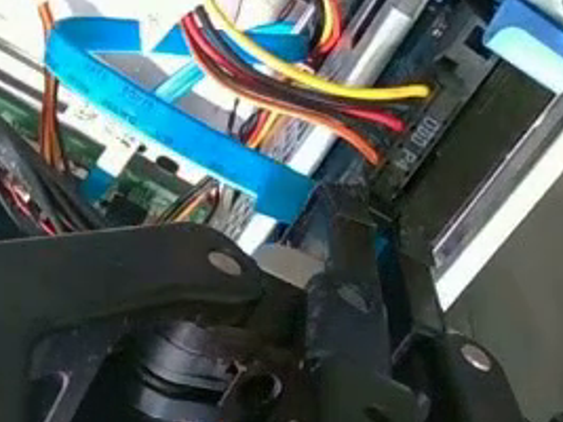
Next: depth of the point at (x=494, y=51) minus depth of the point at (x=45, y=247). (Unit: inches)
2.3
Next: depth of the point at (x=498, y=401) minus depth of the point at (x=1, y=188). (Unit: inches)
-5.8
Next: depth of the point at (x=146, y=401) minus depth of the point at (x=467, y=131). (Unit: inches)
-2.1
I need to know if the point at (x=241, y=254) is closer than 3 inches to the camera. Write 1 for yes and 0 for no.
0
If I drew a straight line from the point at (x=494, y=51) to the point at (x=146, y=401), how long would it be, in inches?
3.5
